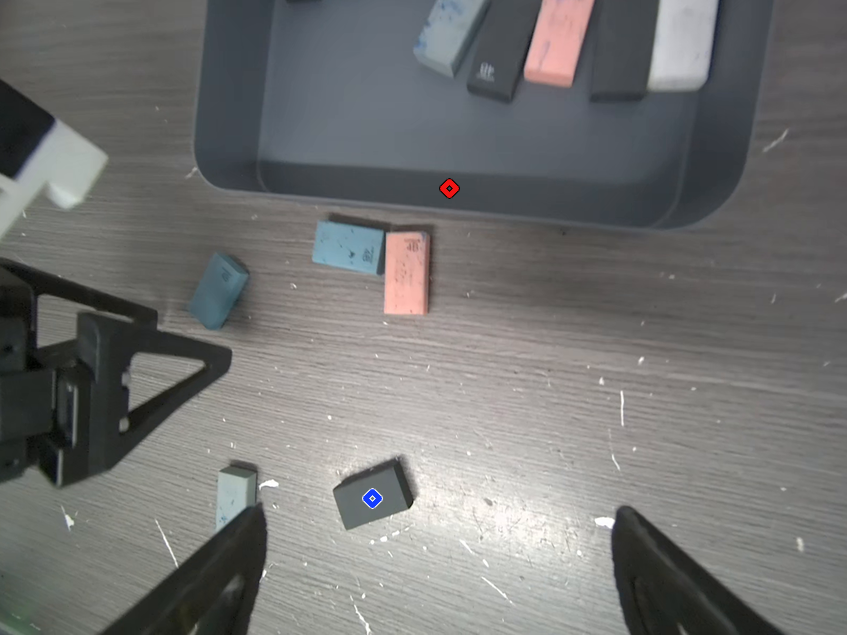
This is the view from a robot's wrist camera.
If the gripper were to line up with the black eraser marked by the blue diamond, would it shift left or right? left
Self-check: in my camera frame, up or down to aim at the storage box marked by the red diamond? up
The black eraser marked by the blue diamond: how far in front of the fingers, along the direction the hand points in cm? 8.1
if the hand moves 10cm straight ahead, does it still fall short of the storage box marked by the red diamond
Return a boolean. True
